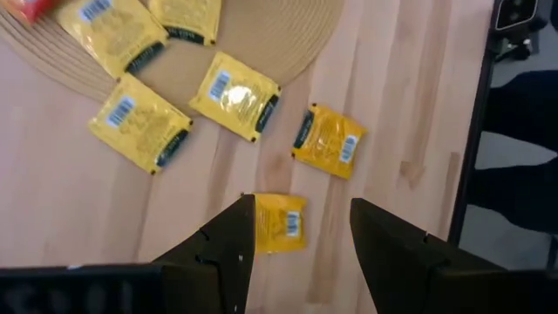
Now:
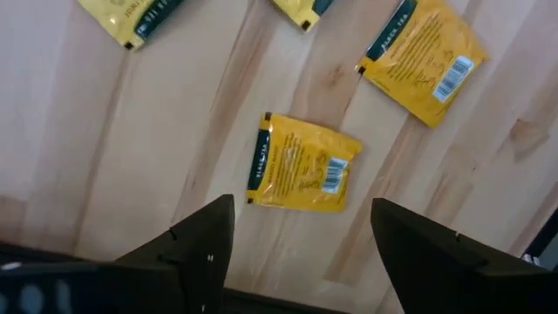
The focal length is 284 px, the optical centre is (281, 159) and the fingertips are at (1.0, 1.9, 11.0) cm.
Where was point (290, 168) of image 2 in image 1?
[263, 225]
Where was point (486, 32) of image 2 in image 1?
[360, 117]
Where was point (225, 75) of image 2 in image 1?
[211, 177]
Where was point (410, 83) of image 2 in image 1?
[324, 156]
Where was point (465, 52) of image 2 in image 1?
[350, 132]
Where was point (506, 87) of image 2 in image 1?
[385, 145]
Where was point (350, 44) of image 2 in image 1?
[281, 142]
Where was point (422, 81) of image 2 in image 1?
[330, 154]
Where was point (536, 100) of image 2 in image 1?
[407, 148]
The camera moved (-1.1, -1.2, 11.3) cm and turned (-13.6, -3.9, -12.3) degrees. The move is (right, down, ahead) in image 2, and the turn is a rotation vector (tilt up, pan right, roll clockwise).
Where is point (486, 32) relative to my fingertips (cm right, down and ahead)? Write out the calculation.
Match in image 1: (360, 117)
Lens distortion: small
Without the rotation = (360, 117) rotated by (13.6, 3.9, 12.3) degrees = (402, 65)
Shift in x = 402 - 486 = -84 px
Pixels from centre = 402 - 281 = 121 px
Depth = (focal length * move right - pixels from centre * move ahead) / shift = (284 * (-1.1) - 121 * 11.3) / (-84) = (-312.4 - 1367.3) / (-84) = -1679.7 / (-84) = 20.0 cm
Right of the camera ≈ 14.7 cm
Down from the camera ≈ -9.1 cm
From the fingertips = (right, down, depth) - fingertips = (14.7, -9.1, 20.0) - (1.0, 1.9, 11.0) = (13.7, -11.0, 9.0) cm
Would closing now pinch that exact spot? no
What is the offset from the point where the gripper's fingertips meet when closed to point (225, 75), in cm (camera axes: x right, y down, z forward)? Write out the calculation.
Match in image 1: (211, 177)
Lens distortion: small, but the parallax is too slight for a reliable depth
Estimated depth ≈ 17.5 cm
Right of the camera = (x - centre x) * depth / focal length = (225 - 281) * 17.5 / 284 = -3.5 cm
Down from the camera = (y - centre y) * depth / focal length = (75 - 159) * 17.5 / 284 = -5.2 cm
From the fingertips = (right, down, depth) - fingertips = (-3.5, -5.2, 17.5) - (1.0, 1.9, 11.0) = (-4.5, -7.1, 6.5) cm
Would closing now pinch that exact spot? no
